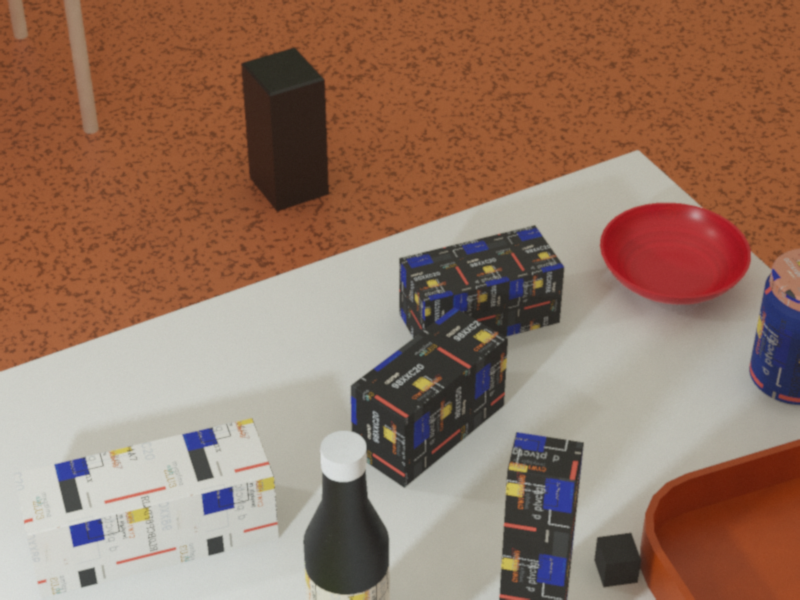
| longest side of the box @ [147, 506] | 0.2 metres. |
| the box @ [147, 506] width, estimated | 0.1 metres. |
